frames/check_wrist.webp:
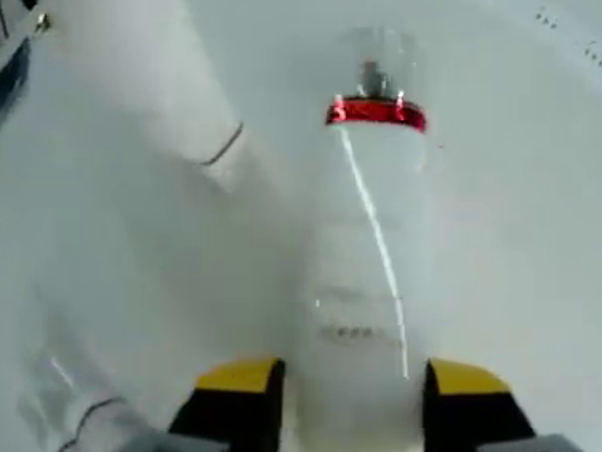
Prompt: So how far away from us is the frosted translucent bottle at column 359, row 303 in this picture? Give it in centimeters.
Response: Approx. 9.5 centimeters.

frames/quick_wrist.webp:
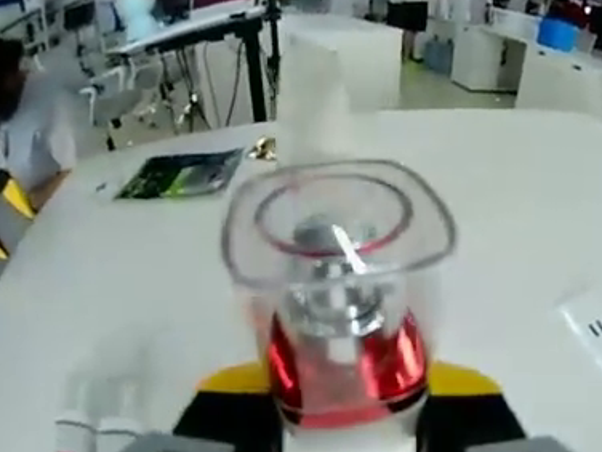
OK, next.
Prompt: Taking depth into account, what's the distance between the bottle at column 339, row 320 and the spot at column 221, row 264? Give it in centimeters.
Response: Approx. 22.6 centimeters.

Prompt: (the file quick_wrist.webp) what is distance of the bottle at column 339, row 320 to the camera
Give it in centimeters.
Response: Approx. 7.3 centimeters.

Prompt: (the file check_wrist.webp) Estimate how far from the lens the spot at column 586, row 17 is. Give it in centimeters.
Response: Approx. 15.2 centimeters.

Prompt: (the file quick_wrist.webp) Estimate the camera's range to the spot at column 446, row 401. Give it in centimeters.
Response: Approx. 7.9 centimeters.

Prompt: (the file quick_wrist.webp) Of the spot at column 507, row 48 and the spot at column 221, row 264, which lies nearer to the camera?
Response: The spot at column 221, row 264.

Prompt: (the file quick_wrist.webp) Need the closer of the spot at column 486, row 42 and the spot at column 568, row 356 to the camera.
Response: The spot at column 568, row 356.

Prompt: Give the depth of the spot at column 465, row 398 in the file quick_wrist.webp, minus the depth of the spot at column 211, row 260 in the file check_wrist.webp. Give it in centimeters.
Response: -6.2 centimeters.

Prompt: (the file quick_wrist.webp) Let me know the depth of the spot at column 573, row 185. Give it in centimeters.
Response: Approx. 33.9 centimeters.

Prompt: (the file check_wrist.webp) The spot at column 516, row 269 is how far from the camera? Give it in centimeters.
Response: Approx. 12.2 centimeters.

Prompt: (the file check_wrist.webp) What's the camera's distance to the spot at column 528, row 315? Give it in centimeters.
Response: Approx. 11.6 centimeters.

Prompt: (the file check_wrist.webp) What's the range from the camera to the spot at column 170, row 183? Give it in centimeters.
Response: Approx. 15.4 centimeters.

